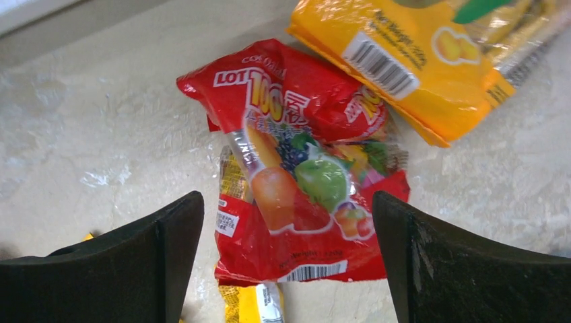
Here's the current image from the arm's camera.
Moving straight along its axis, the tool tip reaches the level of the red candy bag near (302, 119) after 6.1 centimetres.
